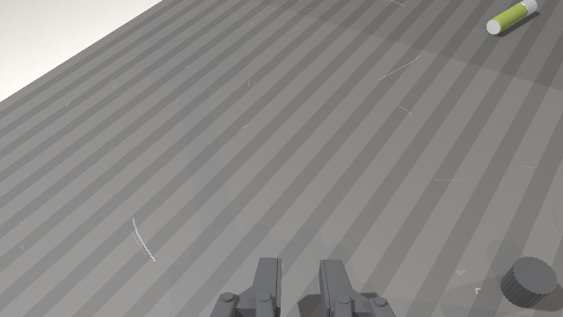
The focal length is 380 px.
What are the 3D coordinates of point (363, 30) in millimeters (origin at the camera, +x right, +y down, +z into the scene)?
(80, -124, 369)

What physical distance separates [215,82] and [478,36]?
0.240 metres

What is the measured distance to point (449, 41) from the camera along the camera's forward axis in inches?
13.45

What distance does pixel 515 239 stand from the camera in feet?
0.719

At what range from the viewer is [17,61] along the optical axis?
2.100 m

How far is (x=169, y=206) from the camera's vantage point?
264 millimetres

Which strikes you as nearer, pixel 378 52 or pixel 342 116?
pixel 342 116

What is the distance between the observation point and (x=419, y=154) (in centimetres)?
26.6

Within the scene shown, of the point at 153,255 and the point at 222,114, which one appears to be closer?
the point at 153,255

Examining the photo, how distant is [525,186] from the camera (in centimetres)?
24.0

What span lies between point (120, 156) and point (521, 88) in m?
0.317

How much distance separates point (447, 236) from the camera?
22.5 centimetres

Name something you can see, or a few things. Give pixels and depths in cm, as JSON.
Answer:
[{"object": "cap", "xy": [528, 282], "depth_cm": 18.4}, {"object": "battery", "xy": [511, 17], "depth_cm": 33.3}]

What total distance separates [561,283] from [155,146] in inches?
10.99

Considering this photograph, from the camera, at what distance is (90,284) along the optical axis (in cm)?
23.3

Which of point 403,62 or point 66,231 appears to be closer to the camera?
point 66,231

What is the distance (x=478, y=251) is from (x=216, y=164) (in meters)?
0.180

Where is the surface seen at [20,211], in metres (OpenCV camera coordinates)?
(-0.190, 0.039, 0.277)
